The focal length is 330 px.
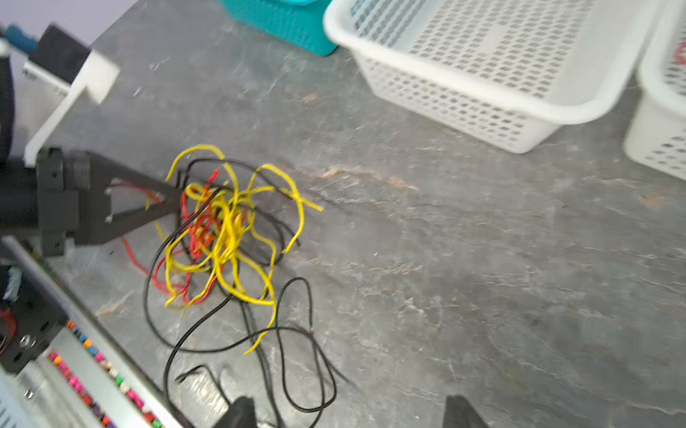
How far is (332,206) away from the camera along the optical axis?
366mm

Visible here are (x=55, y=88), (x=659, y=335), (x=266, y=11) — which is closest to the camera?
(x=55, y=88)

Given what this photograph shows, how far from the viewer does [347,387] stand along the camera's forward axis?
0.951ft

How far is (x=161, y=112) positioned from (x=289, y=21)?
215 mm

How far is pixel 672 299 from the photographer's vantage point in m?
0.274

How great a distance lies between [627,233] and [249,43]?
0.517 metres

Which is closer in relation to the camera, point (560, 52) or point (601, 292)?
point (601, 292)

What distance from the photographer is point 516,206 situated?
330 mm

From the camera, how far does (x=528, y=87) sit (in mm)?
376

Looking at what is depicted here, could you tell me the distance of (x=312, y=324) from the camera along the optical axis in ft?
1.043

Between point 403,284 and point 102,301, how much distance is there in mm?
329

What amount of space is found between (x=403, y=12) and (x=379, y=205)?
237 millimetres

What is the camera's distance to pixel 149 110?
48.1 centimetres

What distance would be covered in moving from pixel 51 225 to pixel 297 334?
0.204 meters

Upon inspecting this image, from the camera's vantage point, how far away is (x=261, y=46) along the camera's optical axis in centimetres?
49.6

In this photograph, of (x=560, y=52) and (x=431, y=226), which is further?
(x=560, y=52)

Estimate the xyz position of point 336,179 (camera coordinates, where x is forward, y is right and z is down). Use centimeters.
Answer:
(38.0, -0.7, -3.6)

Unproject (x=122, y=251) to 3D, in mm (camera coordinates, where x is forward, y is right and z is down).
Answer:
(390, -257, 42)

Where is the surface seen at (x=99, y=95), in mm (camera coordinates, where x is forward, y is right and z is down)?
(255, -182, -83)

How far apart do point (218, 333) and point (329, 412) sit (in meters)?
0.131

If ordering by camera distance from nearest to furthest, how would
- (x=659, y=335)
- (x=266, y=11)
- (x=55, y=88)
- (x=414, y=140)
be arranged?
(x=55, y=88) < (x=659, y=335) < (x=414, y=140) < (x=266, y=11)

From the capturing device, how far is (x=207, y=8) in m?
0.557

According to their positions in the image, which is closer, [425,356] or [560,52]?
[425,356]
